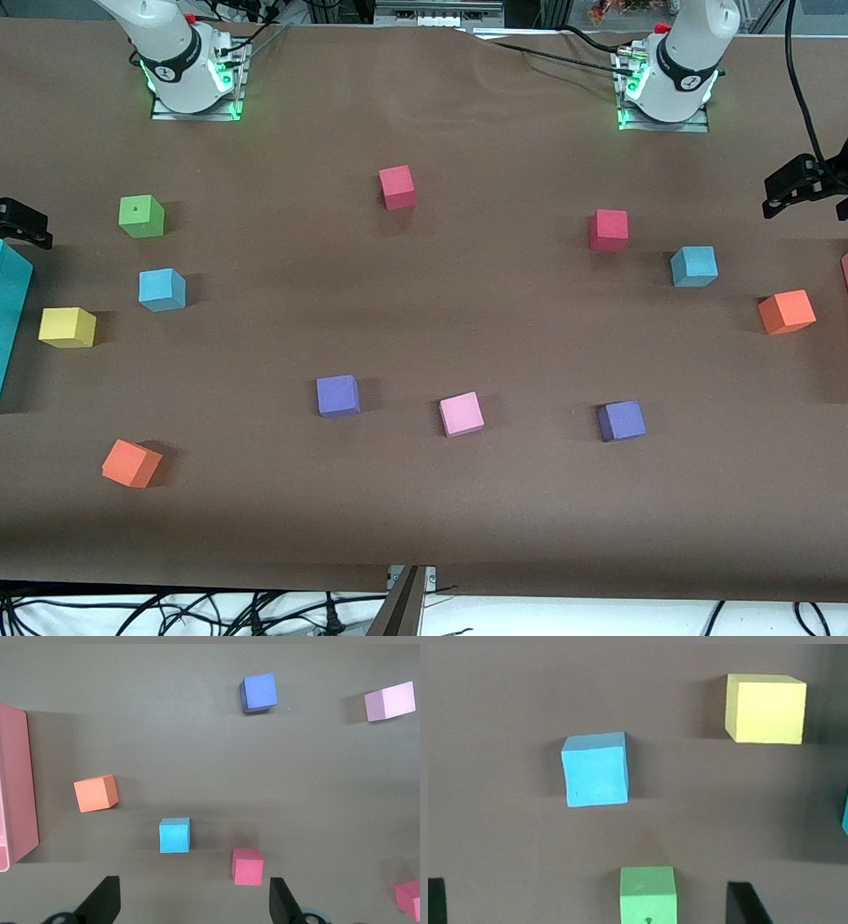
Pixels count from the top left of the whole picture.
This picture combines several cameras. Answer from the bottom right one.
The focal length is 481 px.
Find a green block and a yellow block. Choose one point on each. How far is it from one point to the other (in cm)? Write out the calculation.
Green block: at (646, 905), depth ≈ 51.2 cm
Yellow block: at (767, 710), depth ≈ 45.4 cm
Gap in the image plane ≈ 23.6 cm
Depth gap = 51.2 - 45.4 = 5.8 cm
Straight-line distance = √(gap in the image plane² + depth gap²) = √(23.6² + 5.8²) = 24.3 cm
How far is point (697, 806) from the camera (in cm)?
54.2
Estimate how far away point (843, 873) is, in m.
0.556
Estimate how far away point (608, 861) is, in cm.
55.9
